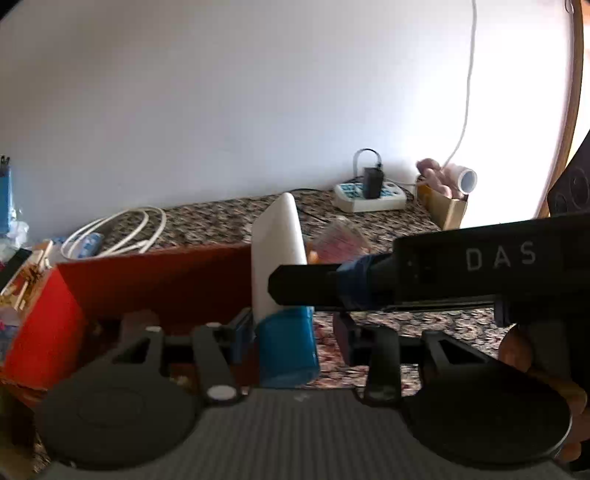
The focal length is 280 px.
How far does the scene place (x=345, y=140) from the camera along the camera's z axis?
65.2cm

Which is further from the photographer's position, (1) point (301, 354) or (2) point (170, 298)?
(2) point (170, 298)

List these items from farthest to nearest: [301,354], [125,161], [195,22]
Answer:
[125,161]
[195,22]
[301,354]

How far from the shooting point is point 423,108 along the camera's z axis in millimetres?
636

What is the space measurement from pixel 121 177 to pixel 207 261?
1.552ft

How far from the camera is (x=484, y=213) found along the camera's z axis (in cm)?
90.6

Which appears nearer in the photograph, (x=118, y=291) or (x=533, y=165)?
(x=118, y=291)

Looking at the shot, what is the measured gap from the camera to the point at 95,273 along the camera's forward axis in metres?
0.27

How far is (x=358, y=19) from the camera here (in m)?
0.47

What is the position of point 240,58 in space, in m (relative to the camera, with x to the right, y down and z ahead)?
(-0.139, -0.409, 0.489)

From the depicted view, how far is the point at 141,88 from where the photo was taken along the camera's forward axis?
463 mm

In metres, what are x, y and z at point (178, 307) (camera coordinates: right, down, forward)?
(-0.163, 0.080, 0.324)

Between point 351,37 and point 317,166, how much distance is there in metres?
0.34

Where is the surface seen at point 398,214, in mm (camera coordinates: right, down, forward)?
(217, -72, 607)

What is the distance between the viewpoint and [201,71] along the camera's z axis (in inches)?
19.05

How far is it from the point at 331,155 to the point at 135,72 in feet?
1.74

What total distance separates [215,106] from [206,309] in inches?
17.72

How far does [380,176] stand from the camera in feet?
1.81

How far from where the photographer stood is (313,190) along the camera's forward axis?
2.296 feet

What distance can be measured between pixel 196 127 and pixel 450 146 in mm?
713

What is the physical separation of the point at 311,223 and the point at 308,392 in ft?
1.68

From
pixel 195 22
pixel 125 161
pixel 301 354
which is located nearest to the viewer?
pixel 301 354

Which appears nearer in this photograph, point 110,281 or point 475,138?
point 110,281
